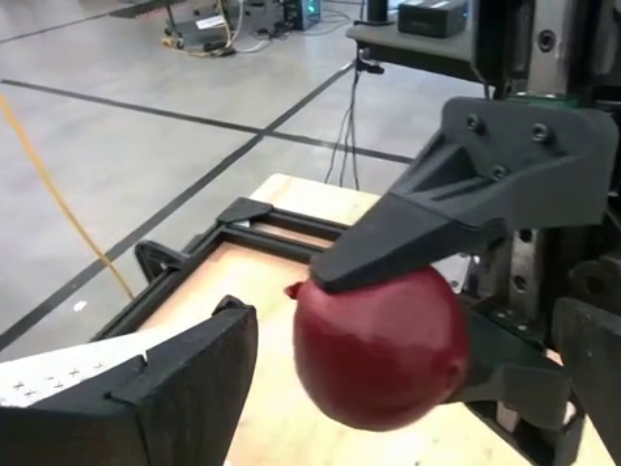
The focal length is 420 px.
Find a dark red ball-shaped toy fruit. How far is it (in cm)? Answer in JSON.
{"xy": [381, 342], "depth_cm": 9.8}
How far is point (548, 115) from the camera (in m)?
0.113
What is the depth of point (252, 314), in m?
0.102
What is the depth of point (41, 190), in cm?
220.2
